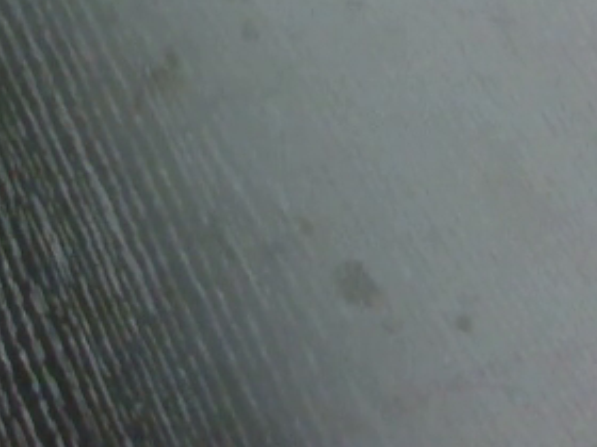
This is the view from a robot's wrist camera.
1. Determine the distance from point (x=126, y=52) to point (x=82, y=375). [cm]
About 10.8 cm.
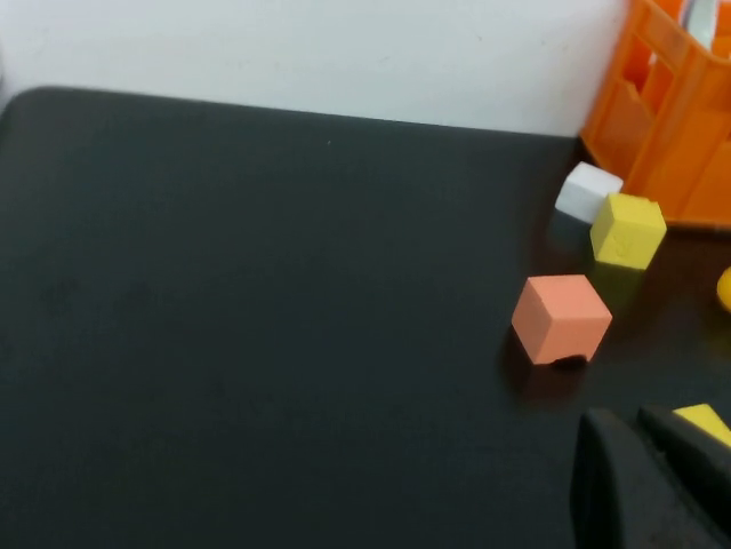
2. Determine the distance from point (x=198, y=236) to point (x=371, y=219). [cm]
About 12.0 cm.
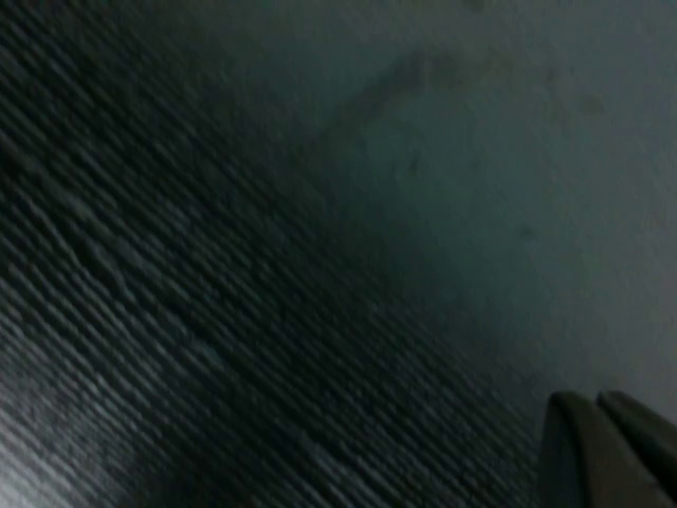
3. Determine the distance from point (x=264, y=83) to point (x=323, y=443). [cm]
About 14.9 cm.
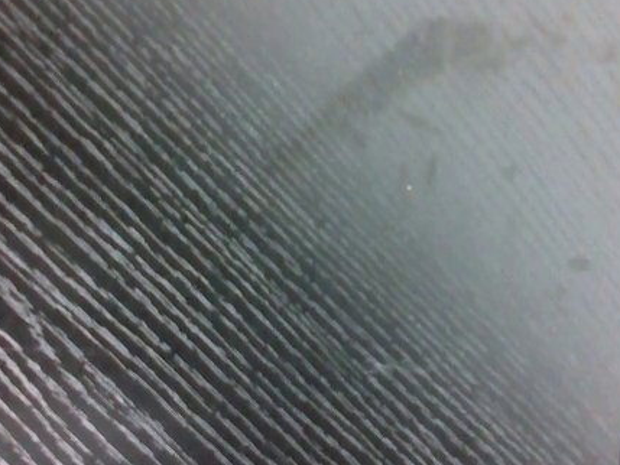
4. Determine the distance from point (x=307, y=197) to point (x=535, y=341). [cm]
About 9.2 cm.
